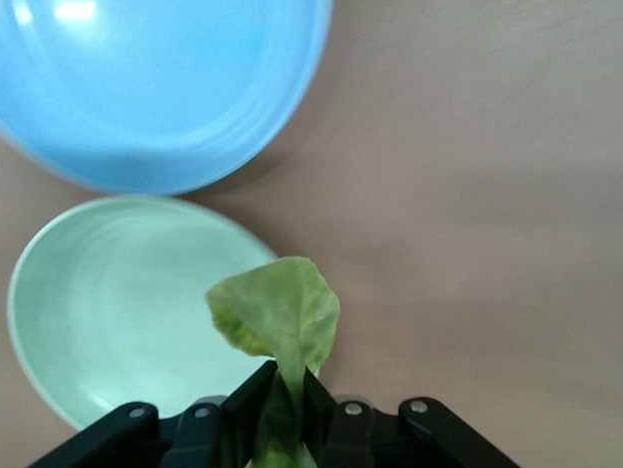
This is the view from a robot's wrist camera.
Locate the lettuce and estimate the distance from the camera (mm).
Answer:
[282, 323], 132 mm
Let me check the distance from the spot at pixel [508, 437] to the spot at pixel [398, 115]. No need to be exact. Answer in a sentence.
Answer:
The distance is about 229 mm.
